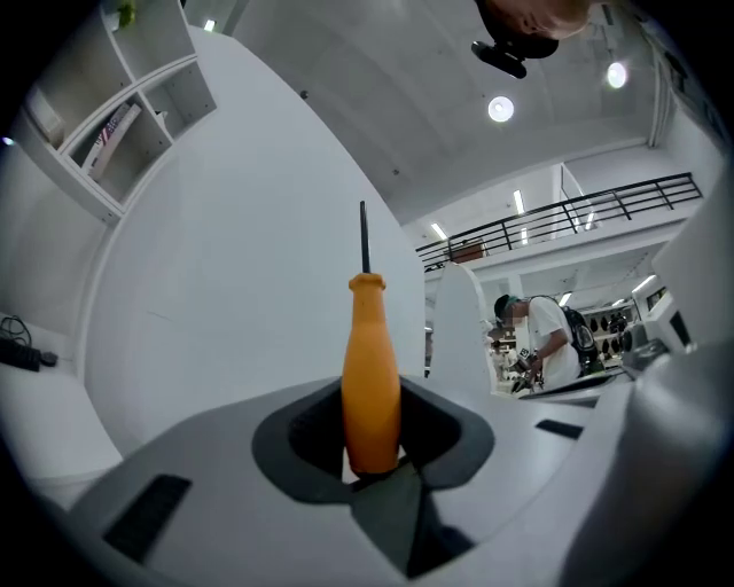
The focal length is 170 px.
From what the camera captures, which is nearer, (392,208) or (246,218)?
(246,218)

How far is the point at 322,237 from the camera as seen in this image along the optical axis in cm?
96.1

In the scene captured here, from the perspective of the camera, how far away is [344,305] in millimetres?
1007

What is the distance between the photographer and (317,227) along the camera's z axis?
0.941 meters

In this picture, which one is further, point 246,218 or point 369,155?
point 369,155

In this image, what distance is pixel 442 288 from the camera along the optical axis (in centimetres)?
106.9

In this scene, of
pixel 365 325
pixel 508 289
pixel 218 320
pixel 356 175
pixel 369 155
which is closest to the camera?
pixel 365 325

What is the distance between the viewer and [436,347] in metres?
1.077

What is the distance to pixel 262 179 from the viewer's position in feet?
2.338

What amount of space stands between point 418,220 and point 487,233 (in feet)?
7.892

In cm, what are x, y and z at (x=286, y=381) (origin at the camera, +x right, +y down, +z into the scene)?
(-36.2, 38.6, 68.0)

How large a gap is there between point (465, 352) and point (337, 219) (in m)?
1.062

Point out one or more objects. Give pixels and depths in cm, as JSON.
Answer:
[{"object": "screwdriver", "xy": [373, 390], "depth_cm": 7.5}]

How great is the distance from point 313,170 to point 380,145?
3.688m

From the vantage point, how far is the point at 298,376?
728 mm

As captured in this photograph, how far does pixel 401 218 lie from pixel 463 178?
7.145 ft

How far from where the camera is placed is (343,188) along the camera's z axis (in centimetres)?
114.8

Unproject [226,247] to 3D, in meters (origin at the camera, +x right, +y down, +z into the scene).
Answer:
(-0.579, -0.197, 0.580)
